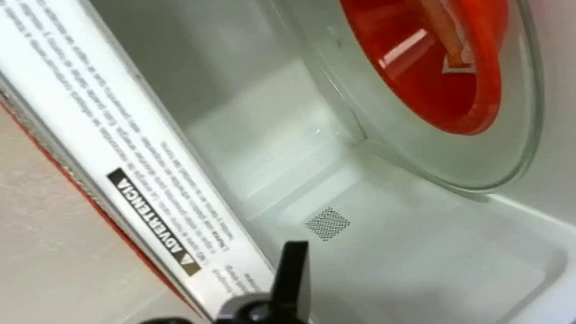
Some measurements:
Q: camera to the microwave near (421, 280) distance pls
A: 47.0 cm
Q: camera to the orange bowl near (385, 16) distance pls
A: 35.5 cm
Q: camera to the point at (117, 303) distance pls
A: 76.6 cm
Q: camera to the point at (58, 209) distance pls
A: 70.2 cm
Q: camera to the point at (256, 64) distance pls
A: 67.5 cm
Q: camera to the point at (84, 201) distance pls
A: 70.8 cm
